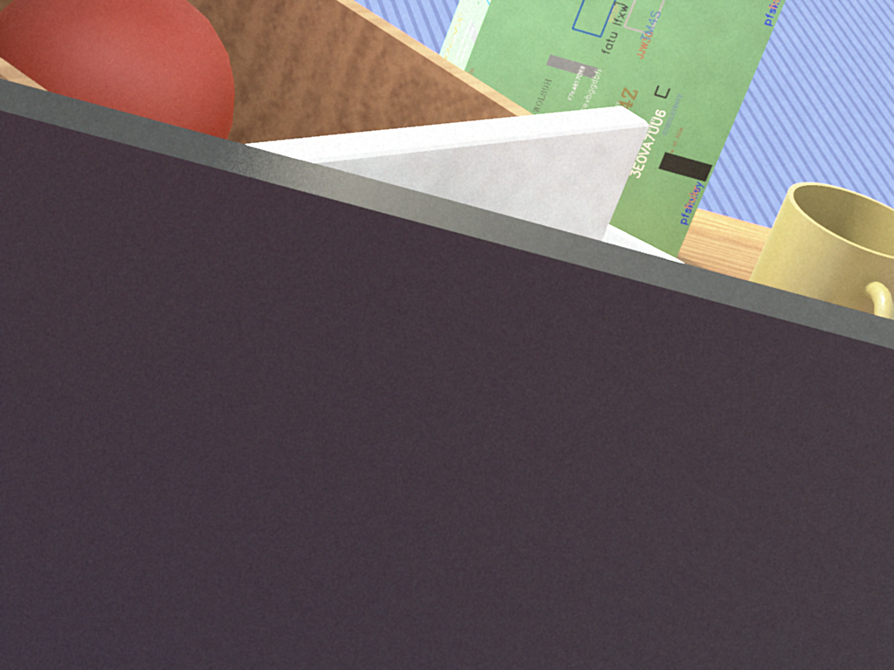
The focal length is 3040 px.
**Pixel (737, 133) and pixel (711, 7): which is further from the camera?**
pixel (737, 133)

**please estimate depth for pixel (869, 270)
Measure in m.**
~1.61 m

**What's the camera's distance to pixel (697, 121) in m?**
~1.72 m

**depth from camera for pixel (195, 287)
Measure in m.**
~0.74 m

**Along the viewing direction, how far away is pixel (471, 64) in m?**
~1.69 m

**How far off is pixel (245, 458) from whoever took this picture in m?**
~0.77 m

